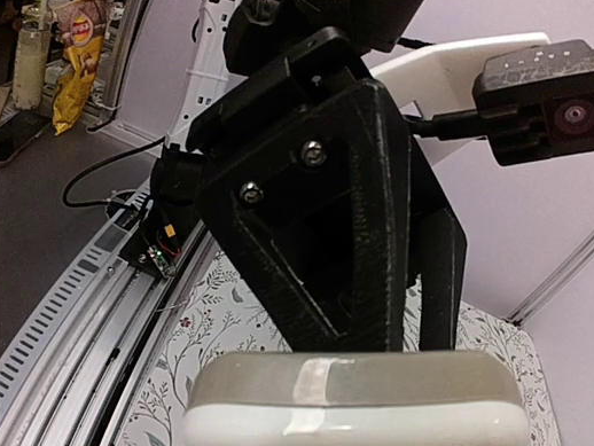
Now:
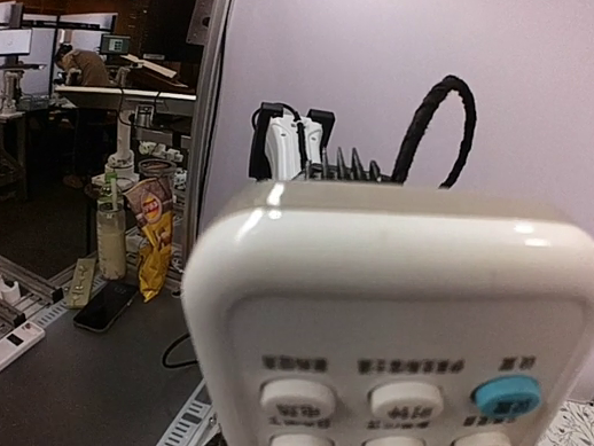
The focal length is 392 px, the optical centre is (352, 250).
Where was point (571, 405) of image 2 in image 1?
[489, 317]
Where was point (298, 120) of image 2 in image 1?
out of view
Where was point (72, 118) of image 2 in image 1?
out of view
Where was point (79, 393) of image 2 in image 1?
out of view
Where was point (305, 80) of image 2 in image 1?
out of view
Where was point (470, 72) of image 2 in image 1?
out of view
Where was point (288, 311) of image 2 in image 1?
moved
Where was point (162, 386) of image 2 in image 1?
[59, 228]
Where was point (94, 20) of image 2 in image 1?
out of view
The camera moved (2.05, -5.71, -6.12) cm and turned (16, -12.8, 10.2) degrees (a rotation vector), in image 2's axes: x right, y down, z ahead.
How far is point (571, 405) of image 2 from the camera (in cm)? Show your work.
Match in image 1: (489, 317)
Lens distortion: too large to triangulate
Estimated depth ≈ 72.6 cm
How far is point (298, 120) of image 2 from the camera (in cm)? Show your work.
Match in image 1: out of view, so can't triangulate
Estimated depth ≈ 43.5 cm
